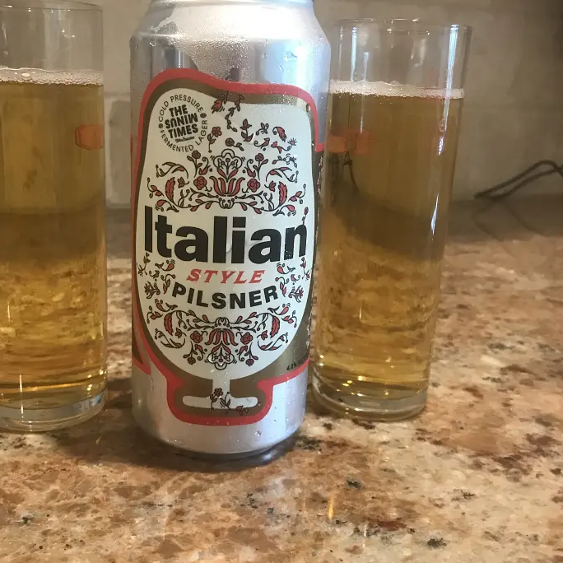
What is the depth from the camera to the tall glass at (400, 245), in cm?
27.6
